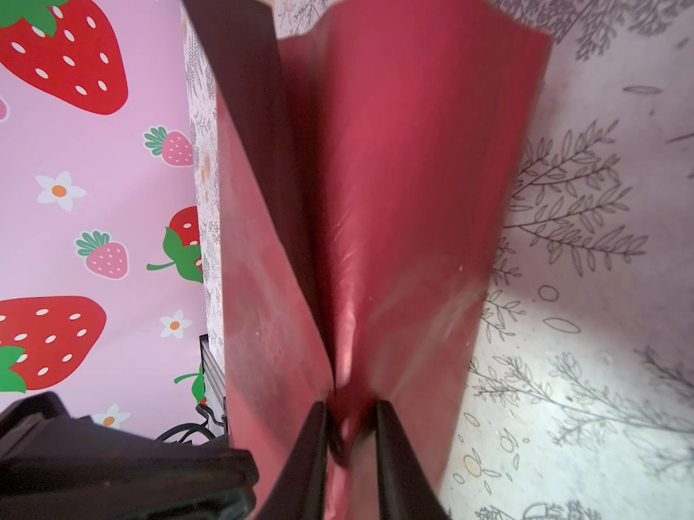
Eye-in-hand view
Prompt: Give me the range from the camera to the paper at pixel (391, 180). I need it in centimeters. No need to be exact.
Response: 7 centimeters.

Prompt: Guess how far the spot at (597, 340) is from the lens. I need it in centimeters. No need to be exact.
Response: 10 centimeters from the camera.

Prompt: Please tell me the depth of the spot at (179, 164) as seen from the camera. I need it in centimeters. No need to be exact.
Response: About 62 centimeters.

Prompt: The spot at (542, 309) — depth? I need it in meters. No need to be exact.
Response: Estimated at 0.11 meters.

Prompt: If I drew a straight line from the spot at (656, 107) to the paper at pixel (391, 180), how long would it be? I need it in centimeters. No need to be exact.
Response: Approximately 8 centimeters.

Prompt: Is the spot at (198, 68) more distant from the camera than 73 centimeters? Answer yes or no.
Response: No.

